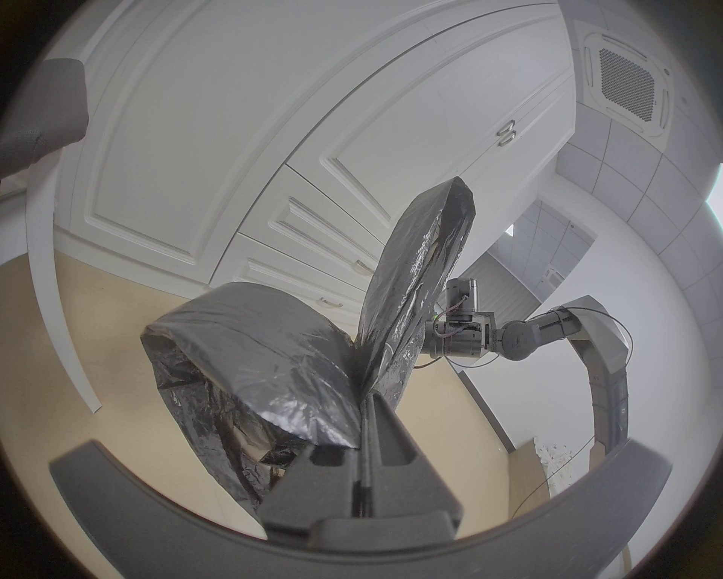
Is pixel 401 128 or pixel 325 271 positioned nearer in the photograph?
pixel 401 128

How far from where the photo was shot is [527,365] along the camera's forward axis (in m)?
1.585

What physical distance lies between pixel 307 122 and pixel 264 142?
89mm

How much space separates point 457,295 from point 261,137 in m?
0.448

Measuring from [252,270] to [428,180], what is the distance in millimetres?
554

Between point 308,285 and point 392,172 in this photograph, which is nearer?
point 392,172

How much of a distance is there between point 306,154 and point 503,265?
708.7cm

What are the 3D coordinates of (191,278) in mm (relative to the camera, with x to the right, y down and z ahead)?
(-428, -30, 396)

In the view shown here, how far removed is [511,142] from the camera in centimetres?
49.4

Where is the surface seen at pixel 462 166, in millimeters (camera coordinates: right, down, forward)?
(323, -391, 512)

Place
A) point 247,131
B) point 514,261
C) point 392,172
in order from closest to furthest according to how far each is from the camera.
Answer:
point 247,131
point 392,172
point 514,261

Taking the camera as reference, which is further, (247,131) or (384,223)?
(384,223)

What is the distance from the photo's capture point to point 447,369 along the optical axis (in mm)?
1893

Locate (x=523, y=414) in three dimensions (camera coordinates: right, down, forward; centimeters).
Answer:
(161.9, 124.3, 136.9)

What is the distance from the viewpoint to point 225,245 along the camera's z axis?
0.392 meters

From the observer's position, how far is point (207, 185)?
286mm

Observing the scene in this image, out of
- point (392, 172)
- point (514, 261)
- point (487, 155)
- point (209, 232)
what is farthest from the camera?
point (514, 261)

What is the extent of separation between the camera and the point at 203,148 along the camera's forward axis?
9.35 inches

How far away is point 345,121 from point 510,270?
6.912 metres

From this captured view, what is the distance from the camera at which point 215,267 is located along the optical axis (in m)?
0.415

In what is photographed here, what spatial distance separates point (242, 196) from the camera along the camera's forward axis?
1.112 feet

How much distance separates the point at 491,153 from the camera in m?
0.507

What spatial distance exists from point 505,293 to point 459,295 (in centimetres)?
664.9
